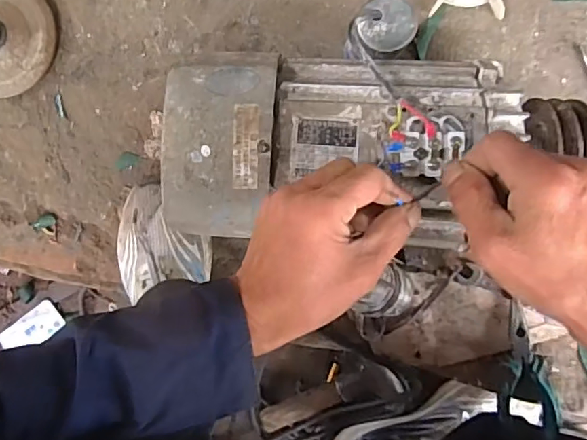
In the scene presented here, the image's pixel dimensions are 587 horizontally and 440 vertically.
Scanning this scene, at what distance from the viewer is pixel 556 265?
12.15 inches

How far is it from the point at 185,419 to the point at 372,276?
0.143 meters

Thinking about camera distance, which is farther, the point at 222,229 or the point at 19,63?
the point at 19,63

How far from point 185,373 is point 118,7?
448 millimetres

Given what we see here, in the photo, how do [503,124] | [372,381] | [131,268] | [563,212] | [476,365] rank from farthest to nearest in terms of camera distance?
1. [372,381]
2. [476,365]
3. [131,268]
4. [503,124]
5. [563,212]

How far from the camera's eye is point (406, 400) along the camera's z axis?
74.7 centimetres

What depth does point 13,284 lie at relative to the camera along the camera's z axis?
763mm

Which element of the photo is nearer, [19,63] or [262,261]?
[262,261]

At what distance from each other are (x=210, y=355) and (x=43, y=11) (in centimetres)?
47.3

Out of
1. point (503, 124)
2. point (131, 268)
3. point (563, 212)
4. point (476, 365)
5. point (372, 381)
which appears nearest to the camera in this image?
point (563, 212)

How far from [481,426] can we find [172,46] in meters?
0.561

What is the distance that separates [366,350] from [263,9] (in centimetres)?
40.6

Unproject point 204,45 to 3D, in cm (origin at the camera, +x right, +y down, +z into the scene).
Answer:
(-10.4, -20.3, 57.1)

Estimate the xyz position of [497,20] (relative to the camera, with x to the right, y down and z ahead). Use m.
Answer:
(0.212, -0.215, 0.565)

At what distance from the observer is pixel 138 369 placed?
304 mm

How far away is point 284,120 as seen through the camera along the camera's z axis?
1.341 feet

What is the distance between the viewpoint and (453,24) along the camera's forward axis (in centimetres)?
57.2

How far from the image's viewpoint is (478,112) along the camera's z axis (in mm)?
410

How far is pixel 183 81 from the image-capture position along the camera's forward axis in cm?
40.6

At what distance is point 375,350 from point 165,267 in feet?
0.853

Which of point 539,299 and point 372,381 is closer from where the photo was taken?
point 539,299

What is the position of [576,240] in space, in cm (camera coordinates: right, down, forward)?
(14.8, 0.8, 30.7)

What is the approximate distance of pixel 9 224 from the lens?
0.615 m
